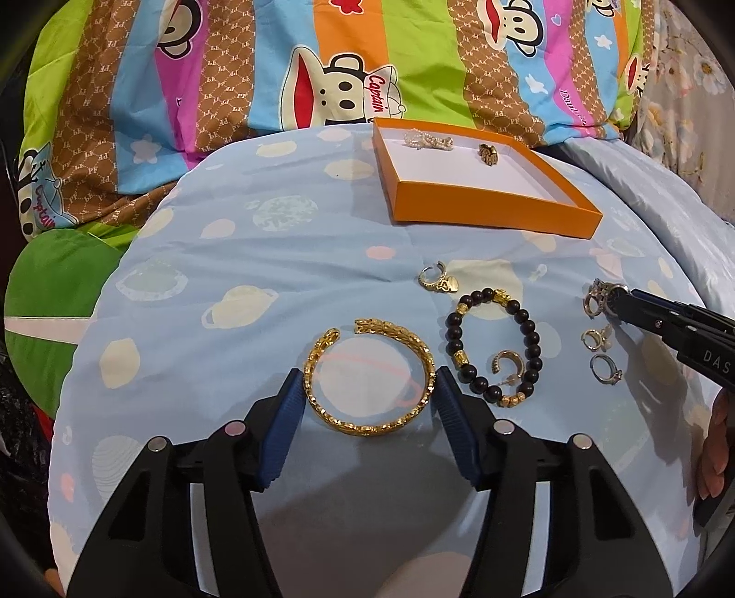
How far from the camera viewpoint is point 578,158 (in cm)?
38.6

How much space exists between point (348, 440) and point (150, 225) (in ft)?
0.832

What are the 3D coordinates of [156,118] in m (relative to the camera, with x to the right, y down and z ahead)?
(-0.375, -0.322, 0.318)

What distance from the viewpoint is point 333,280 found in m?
0.165

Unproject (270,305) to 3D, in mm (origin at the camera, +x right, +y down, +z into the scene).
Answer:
(-54, 4, 151)

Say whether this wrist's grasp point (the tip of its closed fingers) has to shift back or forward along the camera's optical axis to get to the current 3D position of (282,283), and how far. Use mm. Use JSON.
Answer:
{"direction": "forward", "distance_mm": 31}

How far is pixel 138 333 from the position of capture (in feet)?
0.432

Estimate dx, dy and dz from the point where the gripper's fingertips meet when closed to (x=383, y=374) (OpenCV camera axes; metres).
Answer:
(0.008, 0.000, -0.002)

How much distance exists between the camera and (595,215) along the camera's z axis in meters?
0.191

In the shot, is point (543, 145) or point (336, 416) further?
point (543, 145)

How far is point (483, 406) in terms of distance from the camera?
84 millimetres

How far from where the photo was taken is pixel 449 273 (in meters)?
0.168

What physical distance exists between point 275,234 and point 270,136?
0.813 feet

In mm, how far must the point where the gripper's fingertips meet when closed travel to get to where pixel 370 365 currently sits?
4

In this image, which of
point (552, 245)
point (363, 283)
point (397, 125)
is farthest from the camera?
point (397, 125)

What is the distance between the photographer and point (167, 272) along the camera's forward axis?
16.5 centimetres

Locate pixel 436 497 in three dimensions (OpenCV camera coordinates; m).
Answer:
(0.028, 0.080, 0.092)

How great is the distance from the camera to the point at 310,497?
0.091 meters

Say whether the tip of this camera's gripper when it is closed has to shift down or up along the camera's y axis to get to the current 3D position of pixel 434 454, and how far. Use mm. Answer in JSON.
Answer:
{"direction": "down", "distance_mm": 31}

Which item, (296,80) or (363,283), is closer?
(363,283)

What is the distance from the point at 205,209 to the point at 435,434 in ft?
0.809

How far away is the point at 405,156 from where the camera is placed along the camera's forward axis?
0.288m

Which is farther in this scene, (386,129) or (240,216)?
(386,129)

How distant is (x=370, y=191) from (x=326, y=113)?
26.7 centimetres

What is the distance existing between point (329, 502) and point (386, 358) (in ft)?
0.236

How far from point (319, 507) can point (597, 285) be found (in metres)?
0.222

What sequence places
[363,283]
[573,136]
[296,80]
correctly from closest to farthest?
[363,283], [296,80], [573,136]
